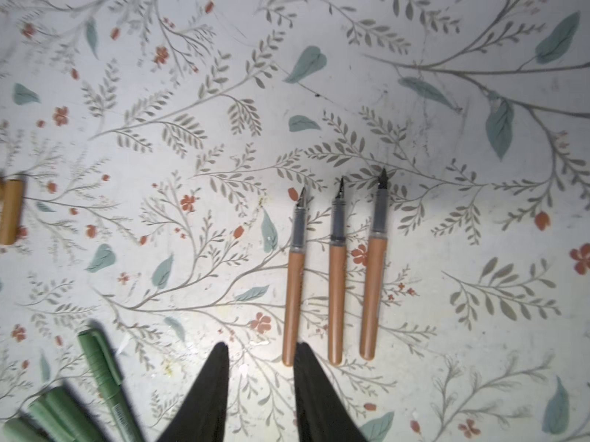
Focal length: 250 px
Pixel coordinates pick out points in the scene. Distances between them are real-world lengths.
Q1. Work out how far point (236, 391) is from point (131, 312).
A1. 10.9 centimeters.

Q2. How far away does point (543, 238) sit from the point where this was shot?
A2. 17.6 centimeters.

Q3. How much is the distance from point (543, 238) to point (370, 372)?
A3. 13.7 centimeters.

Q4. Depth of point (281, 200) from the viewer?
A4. 18.7 centimeters.

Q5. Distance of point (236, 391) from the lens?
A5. 19.7 centimeters.

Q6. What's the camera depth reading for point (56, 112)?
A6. 19.8 centimeters.

